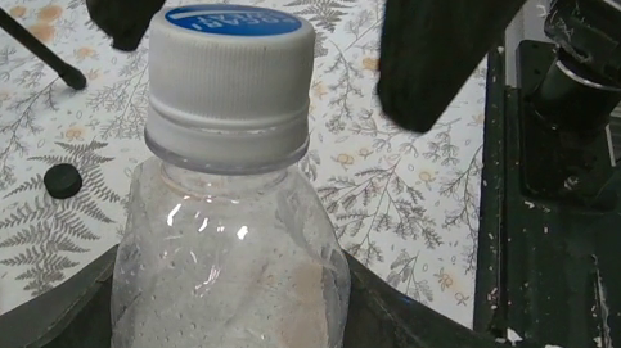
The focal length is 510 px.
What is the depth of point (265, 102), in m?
0.085
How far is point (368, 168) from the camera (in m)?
0.428
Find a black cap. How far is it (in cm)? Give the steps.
Location: (62, 179)
Edge pixels: (46, 189), (79, 173)
Span in the image = √((79 − 46)² + (189 − 173)²) = 37 px
Actual span ≈ 2.9 cm
Depth = focal length × actual span / span in the image = 510 × 2.9 / 37 = 40.0 cm
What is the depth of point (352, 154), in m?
0.437
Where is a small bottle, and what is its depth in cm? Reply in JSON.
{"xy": [230, 281], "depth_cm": 9.7}
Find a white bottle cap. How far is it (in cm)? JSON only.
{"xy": [230, 67], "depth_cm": 8.0}
